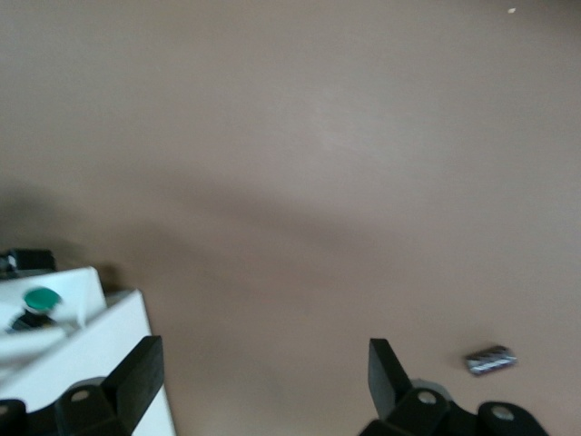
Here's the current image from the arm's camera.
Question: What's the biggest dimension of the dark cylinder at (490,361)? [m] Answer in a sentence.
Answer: Measured along its longest side, the dark cylinder at (490,361) is about 0.068 m.

